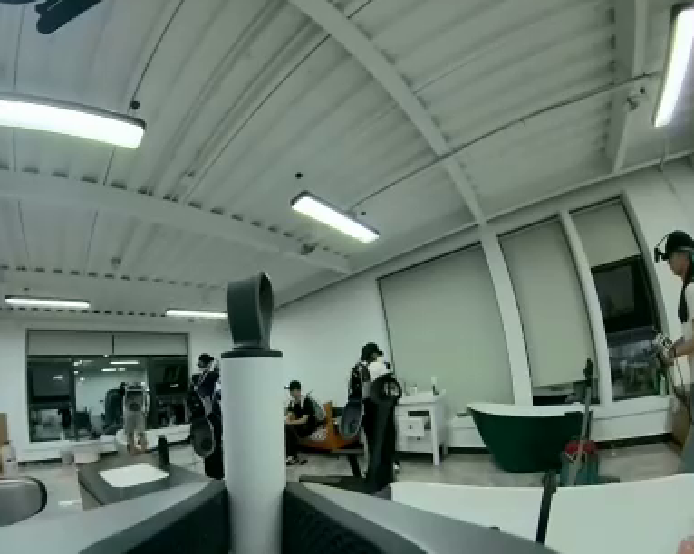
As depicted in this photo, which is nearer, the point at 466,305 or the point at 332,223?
the point at 332,223

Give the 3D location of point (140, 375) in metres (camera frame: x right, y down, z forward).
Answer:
(-3.835, 1.754, 3.889)

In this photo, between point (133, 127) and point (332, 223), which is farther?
point (332, 223)

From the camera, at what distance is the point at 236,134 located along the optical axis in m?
1.762

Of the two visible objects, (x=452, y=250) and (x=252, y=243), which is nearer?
(x=252, y=243)

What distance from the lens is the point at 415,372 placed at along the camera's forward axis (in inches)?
143.22

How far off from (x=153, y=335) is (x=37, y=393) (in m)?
2.462

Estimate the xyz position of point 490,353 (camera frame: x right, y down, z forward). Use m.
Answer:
(1.764, 0.838, 3.237)

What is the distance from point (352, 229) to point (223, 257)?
5.510ft

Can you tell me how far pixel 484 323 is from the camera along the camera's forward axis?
3.364 meters

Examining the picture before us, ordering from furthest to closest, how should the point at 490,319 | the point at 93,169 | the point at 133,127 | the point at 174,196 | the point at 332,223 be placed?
the point at 490,319 > the point at 332,223 > the point at 174,196 > the point at 93,169 > the point at 133,127

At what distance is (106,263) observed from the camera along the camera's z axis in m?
2.464

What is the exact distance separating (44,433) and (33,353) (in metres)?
1.450

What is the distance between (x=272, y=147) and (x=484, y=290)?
9.407ft

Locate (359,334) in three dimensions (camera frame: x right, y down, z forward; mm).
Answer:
(212, 856, 4194)

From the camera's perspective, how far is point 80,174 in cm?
141.0

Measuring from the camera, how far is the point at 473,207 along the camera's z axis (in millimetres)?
3066

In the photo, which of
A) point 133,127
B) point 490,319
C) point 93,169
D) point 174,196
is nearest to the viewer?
point 133,127

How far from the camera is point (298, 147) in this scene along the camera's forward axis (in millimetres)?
2055

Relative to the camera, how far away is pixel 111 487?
1.998ft

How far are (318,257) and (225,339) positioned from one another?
2.743m

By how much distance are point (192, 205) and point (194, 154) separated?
0.601m

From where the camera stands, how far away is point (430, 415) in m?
2.851
